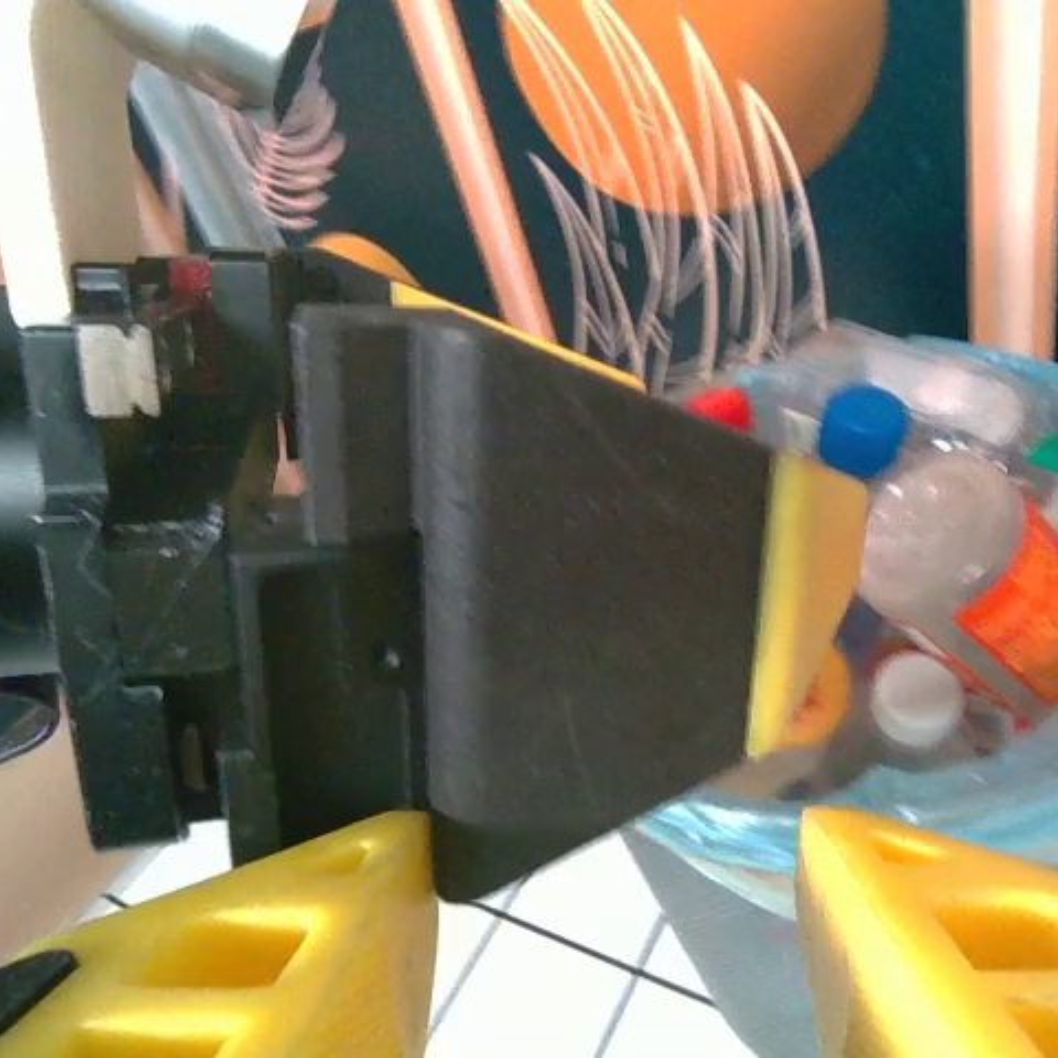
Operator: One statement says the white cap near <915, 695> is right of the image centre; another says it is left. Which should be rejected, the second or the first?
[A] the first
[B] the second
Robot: [B] the second
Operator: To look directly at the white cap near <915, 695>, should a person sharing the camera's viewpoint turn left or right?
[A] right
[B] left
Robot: [A] right
